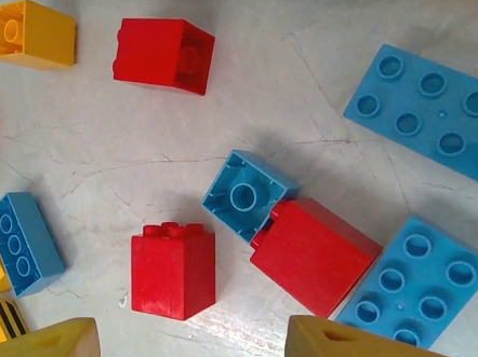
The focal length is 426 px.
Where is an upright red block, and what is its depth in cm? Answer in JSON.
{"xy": [173, 270], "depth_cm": 20.2}
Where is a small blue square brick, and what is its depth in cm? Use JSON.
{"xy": [246, 198], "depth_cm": 19.9}
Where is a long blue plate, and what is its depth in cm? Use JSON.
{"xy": [443, 117], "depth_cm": 15.2}
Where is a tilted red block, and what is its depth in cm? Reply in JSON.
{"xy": [316, 255], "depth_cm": 16.6}
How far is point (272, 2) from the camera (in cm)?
20.7
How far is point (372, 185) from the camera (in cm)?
18.4
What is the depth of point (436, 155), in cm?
15.4
